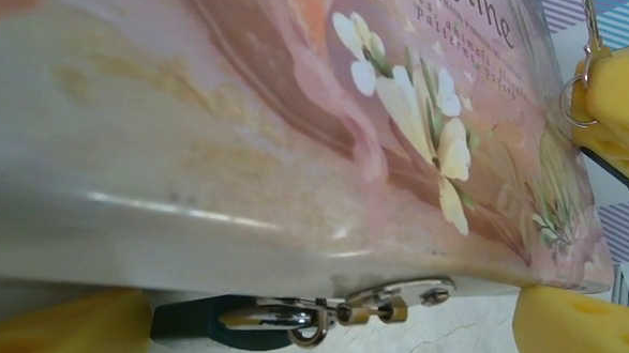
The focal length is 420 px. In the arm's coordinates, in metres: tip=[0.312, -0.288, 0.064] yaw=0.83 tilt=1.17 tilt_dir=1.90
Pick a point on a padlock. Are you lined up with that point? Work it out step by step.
Padlock: pixel (211, 323)
Going straight down, the gripper lands at: (332, 310)
Gap right in the image ≈ -0.016 m
Gap up in the image ≈ -0.003 m
Image right, in the arm's axes = (cos(yaw), sin(yaw)) = (cos(0.83), sin(0.83)) = (0.675, 0.738)
Image up, in the arm's axes = (-sin(yaw), cos(yaw)) = (-0.738, 0.675)
Move = gap right * image right + gap up * image up = -0.016 * (0.675, 0.738) + (-0.003) * (-0.738, 0.675) = (-0.009, -0.014) m
Goal = tip + move = (0.312, -0.288) + (-0.009, -0.014) = (0.303, -0.302) m
Distance to move = sqrt((-0.009)^2 + (-0.014)^2) = 0.017 m
Lined up (within 0.02 m)? 0.017 < 0.02, so yes
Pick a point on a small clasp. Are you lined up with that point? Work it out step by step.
Small clasp: pixel (394, 303)
Going straight down, the gripper lands at: (332, 310)
Gap right in the image ≈ -0.011 m (measured parallel to the ground, though from here the point appears right of the landing spot)
Gap up in the image ≈ -0.002 m
Image right, in the arm's axes = (cos(yaw), sin(yaw)) = (cos(0.83), sin(0.83)) = (0.675, 0.738)
Image up, in the arm's axes = (-sin(yaw), cos(yaw)) = (-0.738, 0.675)
Move = gap right * image right + gap up * image up = -0.011 * (0.675, 0.738) + (-0.002) * (-0.738, 0.675) = (-0.006, -0.009) m
Goal = tip + move = (0.312, -0.288) + (-0.006, -0.009) = (0.306, -0.297) m
Distance to move = sqrt((-0.006)^2 + (-0.009)^2) = 0.011 m
Lined up (within 0.02 m)? 0.011 < 0.02, so yes
